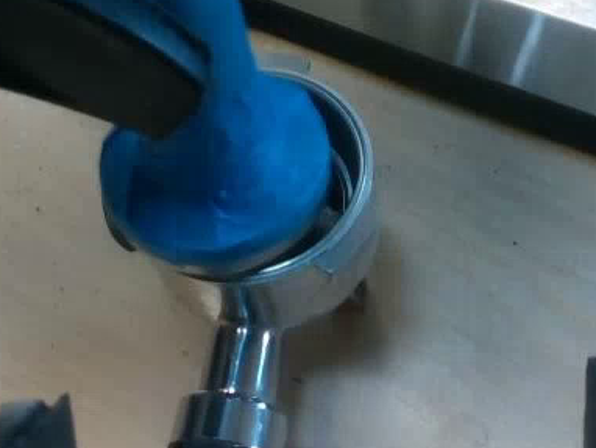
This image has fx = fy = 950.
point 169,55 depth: 15.4 cm
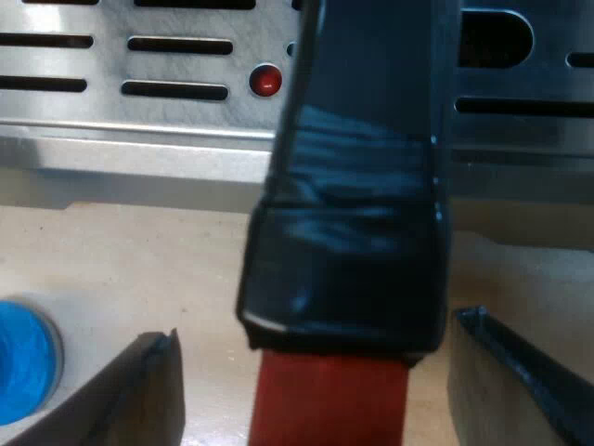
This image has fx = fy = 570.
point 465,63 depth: 18.3 cm
